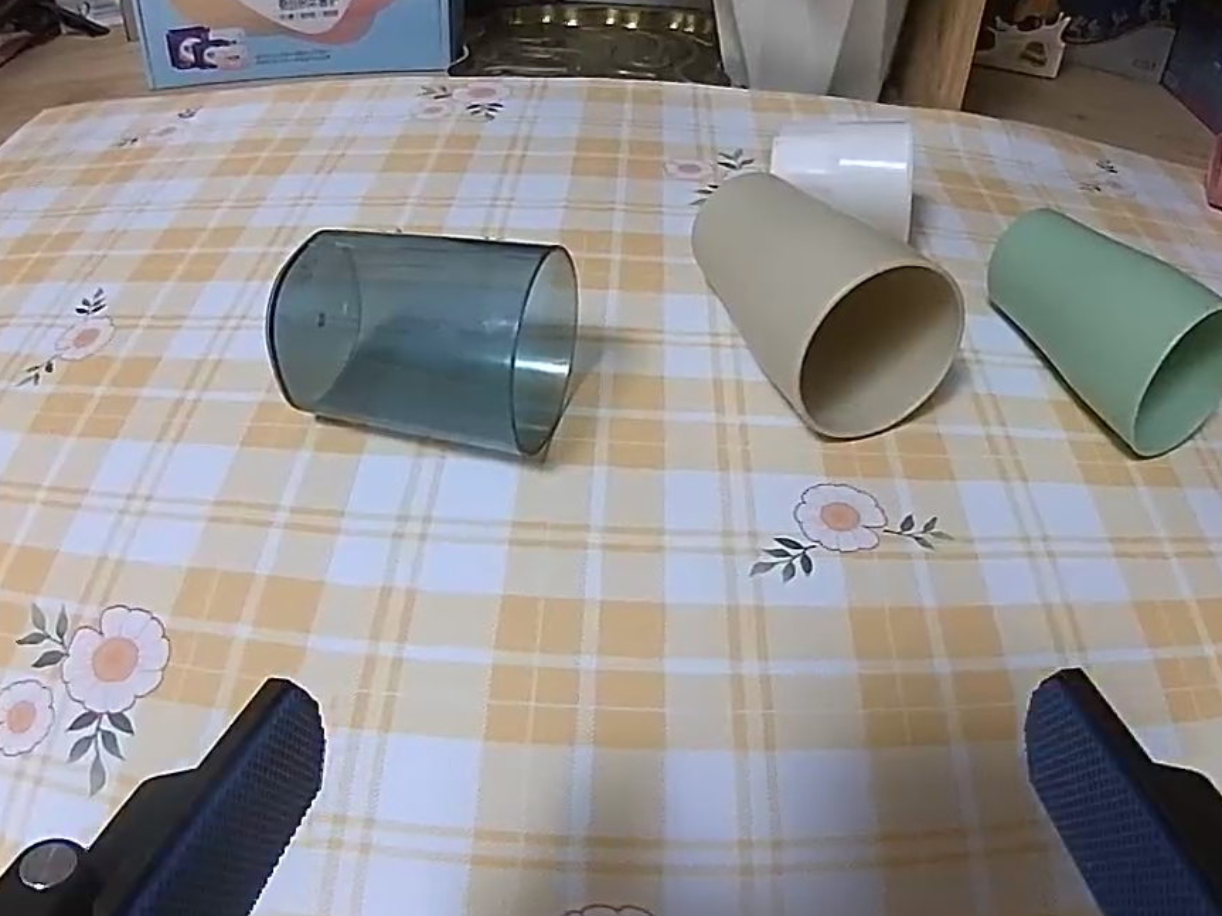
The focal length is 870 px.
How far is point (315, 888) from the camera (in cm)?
18.5
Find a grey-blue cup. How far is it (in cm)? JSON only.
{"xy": [404, 336], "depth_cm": 26.0}
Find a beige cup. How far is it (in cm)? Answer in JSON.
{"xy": [844, 278], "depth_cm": 27.5}
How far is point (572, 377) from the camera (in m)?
0.331
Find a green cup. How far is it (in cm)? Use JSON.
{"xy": [1136, 336], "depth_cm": 29.2}
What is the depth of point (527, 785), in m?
0.213
